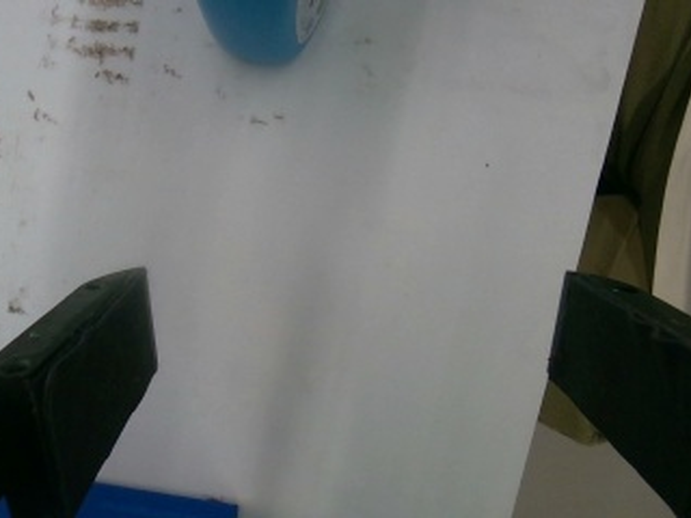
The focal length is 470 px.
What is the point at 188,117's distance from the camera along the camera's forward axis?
0.21 m

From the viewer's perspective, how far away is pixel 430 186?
0.22 meters

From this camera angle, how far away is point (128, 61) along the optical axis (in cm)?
20.3

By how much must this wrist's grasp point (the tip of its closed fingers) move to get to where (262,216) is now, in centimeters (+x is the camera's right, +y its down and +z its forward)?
(-3.8, -2.7, 10.1)

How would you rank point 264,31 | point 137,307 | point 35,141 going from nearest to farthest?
point 137,307 < point 264,31 < point 35,141

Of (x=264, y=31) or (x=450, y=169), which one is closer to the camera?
(x=264, y=31)

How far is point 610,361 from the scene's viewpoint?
8.3 cm

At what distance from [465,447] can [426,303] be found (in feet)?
0.25

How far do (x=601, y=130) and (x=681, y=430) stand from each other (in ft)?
0.64

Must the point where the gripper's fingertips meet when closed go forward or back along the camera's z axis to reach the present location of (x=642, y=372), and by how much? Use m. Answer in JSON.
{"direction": "back", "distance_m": 0.038}

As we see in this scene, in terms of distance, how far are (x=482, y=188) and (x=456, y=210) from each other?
16 millimetres

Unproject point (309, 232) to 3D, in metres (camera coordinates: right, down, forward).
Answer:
(-0.017, -0.013, 0.218)

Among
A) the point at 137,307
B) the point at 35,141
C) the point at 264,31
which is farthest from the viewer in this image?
the point at 35,141

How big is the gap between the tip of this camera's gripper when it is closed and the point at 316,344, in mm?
115

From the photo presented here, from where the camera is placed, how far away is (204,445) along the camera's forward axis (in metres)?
0.22

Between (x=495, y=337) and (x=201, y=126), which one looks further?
(x=495, y=337)

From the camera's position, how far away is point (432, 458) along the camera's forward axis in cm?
23.5

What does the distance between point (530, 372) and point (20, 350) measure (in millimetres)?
226

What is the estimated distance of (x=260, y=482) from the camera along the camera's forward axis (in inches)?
8.95

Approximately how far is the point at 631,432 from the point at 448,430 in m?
0.17

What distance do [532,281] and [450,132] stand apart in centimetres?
8.1

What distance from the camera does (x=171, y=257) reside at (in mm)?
213

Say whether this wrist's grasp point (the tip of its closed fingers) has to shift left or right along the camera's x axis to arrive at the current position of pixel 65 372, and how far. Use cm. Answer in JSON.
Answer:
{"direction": "left", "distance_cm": 3.6}

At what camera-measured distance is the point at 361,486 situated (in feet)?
0.76

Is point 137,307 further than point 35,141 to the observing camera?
No

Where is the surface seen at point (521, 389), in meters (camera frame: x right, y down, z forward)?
(0.085, 0.064, 0.236)

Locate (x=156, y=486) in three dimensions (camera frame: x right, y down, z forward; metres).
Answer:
(-0.093, 0.112, 0.222)
